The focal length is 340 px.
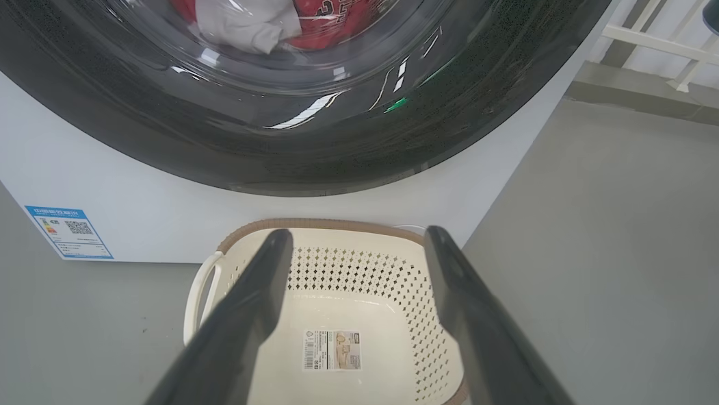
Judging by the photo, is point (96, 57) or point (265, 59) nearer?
point (96, 57)

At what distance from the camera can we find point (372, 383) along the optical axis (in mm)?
451

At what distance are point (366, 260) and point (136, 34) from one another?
1.226ft

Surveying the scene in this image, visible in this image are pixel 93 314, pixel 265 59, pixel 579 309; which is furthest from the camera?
pixel 579 309

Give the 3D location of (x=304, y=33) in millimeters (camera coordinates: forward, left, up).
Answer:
(365, 60, 184)

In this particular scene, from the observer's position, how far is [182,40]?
0.30 m

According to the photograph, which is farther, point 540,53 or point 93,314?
point 93,314

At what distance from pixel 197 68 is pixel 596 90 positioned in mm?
1483

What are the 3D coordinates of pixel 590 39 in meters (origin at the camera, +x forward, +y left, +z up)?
(0.307, -0.217, 0.153)

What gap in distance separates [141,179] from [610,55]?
6.154 ft

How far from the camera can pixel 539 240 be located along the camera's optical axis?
2.357 ft

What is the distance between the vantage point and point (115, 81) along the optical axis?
0.27 m

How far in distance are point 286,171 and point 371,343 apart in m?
0.30

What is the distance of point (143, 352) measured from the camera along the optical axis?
430 mm

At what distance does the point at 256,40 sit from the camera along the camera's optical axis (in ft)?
1.11

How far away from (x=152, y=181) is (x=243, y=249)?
132 millimetres

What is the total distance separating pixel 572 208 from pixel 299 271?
70.1 cm

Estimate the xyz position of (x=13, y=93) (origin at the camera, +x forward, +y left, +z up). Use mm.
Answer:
(289, 316, 100)

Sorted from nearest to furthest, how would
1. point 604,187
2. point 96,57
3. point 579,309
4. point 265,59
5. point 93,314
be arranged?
point 96,57 < point 265,59 < point 93,314 < point 579,309 < point 604,187

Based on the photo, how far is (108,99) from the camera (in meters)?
0.27

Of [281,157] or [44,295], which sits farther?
[44,295]

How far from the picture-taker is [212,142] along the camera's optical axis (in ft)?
1.00

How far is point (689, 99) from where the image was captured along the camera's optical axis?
1.35 meters
